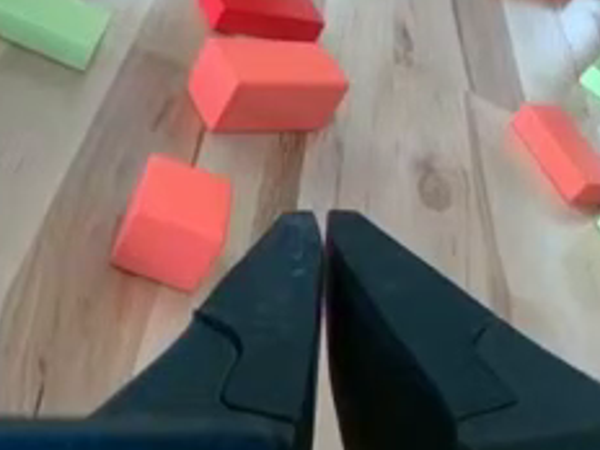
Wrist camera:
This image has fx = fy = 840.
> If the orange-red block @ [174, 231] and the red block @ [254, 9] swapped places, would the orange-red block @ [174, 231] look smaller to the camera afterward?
yes
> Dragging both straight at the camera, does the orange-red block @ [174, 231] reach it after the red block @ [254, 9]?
no
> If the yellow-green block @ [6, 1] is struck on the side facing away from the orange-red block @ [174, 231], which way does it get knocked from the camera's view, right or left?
right
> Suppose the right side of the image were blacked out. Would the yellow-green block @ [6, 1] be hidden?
no
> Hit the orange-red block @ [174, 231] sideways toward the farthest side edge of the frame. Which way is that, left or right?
right
